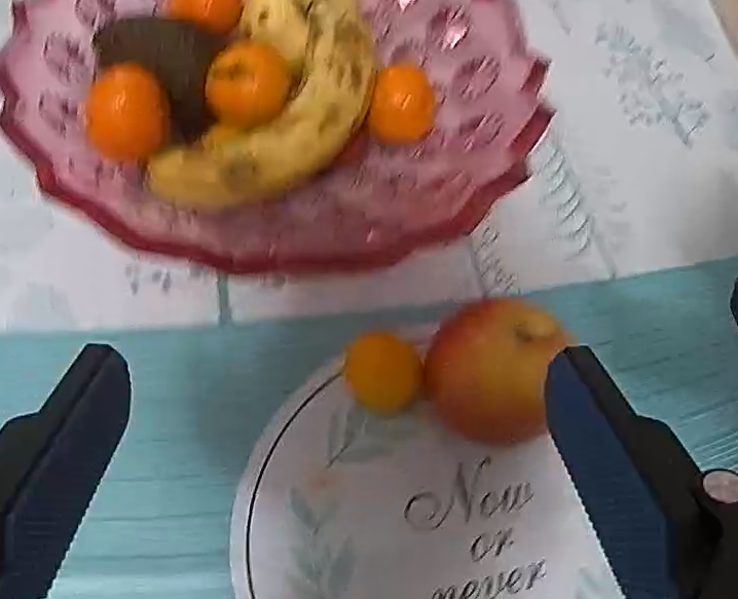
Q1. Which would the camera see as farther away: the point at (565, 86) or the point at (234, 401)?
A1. the point at (565, 86)

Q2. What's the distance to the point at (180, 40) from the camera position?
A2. 28.1 cm

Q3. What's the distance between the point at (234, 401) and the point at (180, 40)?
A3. 17.4 cm

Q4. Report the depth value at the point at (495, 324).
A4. 24.4 cm

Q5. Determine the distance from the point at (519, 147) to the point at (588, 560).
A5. 19.1 cm

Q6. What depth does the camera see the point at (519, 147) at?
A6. 27.3 cm

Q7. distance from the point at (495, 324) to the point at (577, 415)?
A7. 14.1 cm

